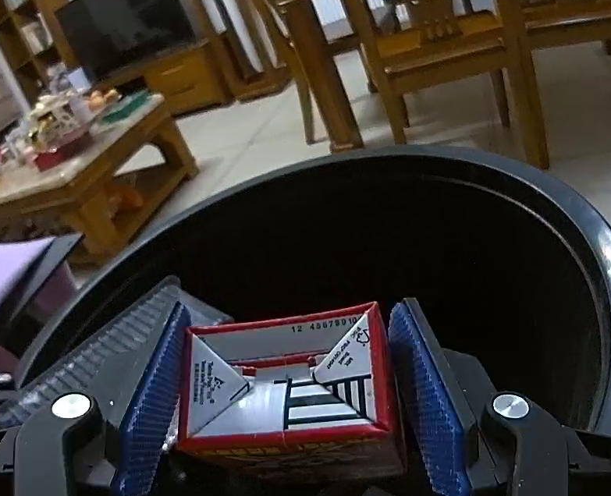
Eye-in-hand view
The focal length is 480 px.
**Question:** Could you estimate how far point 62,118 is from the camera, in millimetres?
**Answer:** 2097 millimetres.

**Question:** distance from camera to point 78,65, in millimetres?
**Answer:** 3543 millimetres.

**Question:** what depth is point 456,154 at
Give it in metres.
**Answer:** 0.227 metres.

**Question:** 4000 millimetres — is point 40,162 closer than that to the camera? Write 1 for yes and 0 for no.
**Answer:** 1

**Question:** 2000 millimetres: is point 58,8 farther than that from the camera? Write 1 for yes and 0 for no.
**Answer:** 1

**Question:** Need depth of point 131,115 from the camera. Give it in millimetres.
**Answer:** 2061 millimetres.

